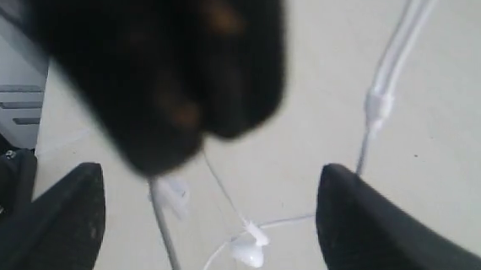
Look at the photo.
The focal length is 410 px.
the earbud at pixel 249,252 fingertip range (centimeters)	27
